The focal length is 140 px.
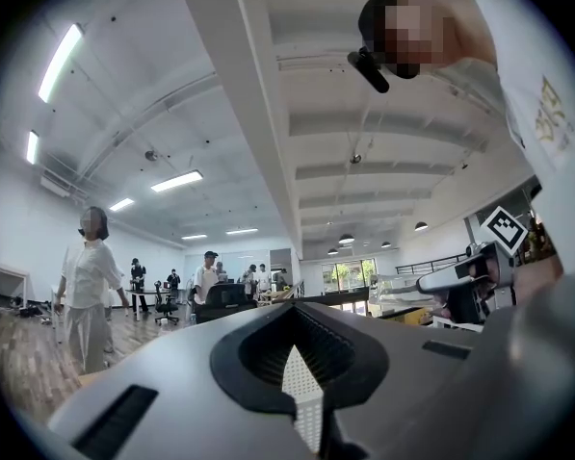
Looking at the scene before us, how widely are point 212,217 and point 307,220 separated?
12.354 feet

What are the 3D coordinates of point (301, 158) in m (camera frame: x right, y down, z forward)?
(0.333, -1.685, 3.193)

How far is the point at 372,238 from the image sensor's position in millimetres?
5545

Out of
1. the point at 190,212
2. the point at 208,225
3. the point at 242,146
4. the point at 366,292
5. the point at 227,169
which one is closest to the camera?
the point at 366,292

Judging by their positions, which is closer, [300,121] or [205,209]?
[300,121]

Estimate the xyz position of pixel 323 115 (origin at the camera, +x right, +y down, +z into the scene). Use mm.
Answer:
(613, -2001, 2123)

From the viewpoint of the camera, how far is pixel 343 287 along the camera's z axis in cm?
510.8

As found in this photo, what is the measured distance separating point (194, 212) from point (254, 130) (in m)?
5.028

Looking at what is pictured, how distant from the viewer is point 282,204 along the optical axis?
78.30 inches

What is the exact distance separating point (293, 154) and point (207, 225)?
15.075 feet

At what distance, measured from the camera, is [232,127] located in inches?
86.70

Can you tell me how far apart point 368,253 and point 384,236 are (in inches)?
44.56

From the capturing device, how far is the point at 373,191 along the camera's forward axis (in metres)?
4.503

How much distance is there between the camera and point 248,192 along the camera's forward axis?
4.199 metres

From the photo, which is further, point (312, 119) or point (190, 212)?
point (190, 212)

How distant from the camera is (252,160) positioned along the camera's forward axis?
3.031m

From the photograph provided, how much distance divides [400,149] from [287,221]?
10.885 ft

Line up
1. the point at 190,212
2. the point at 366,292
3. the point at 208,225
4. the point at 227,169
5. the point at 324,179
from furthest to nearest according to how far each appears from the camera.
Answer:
the point at 208,225
the point at 190,212
the point at 324,179
the point at 227,169
the point at 366,292

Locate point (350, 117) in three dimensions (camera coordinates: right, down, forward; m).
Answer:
(1.119, -2.037, 2.121)

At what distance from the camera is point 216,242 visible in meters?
5.573

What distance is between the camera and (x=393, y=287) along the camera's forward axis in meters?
0.197

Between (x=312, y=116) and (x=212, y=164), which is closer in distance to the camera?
(x=312, y=116)

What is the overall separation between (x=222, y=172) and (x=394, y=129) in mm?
3845
